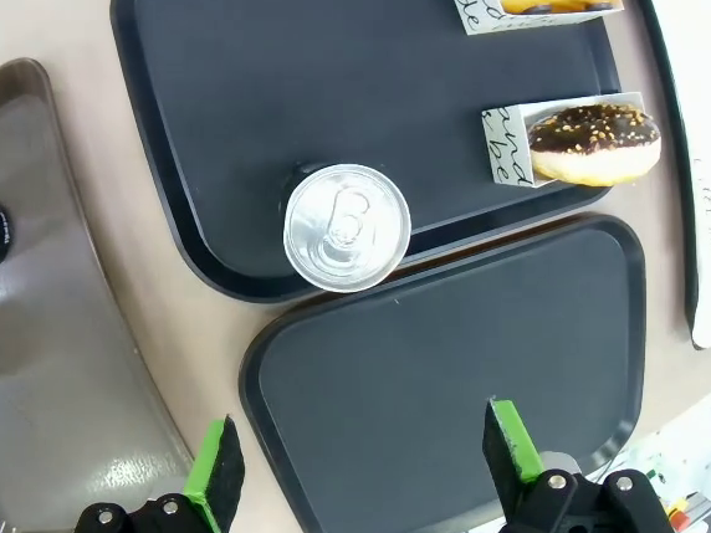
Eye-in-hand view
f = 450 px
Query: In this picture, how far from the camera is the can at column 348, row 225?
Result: Around 0.18 meters.
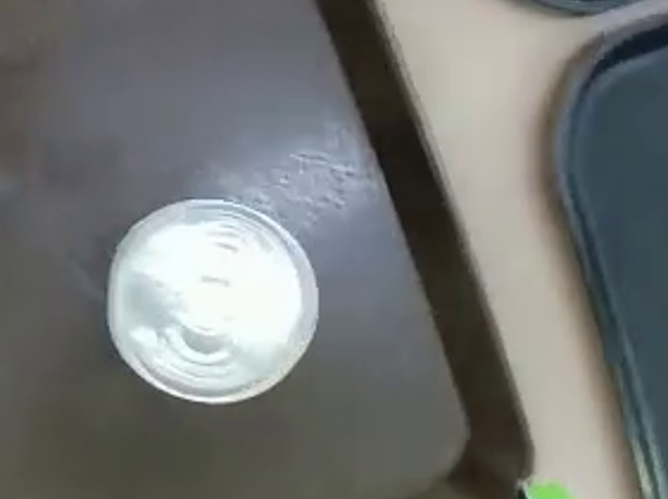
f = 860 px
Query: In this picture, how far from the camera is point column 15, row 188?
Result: Around 0.32 meters.
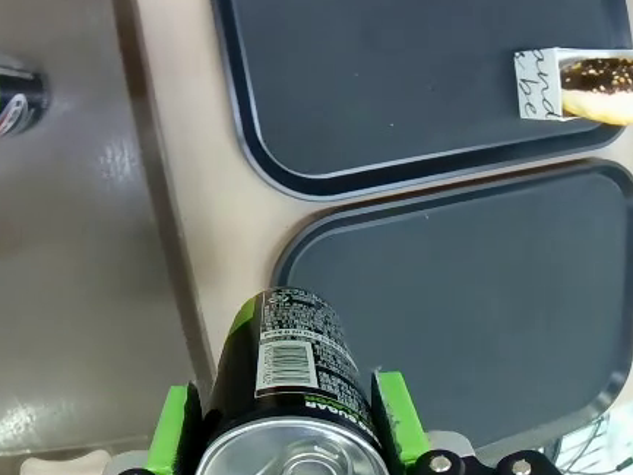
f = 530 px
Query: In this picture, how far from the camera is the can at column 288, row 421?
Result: Around 0.12 meters.
